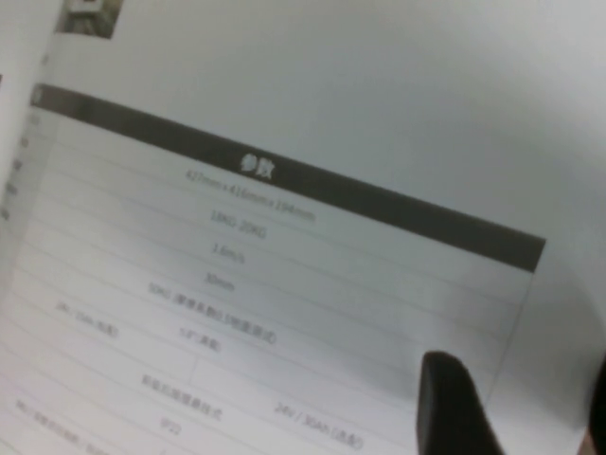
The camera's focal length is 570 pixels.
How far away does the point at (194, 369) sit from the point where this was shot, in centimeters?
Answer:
I'd say 15.2 centimeters.
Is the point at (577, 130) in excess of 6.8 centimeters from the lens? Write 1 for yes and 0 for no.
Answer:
1
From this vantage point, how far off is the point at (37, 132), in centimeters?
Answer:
Approximately 17.9 centimeters.
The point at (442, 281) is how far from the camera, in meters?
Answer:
Roughly 0.137 meters from the viewpoint.
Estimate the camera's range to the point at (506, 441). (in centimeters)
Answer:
Estimated at 13.1 centimeters.
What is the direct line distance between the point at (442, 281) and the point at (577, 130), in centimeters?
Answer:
Around 4.6 centimeters.
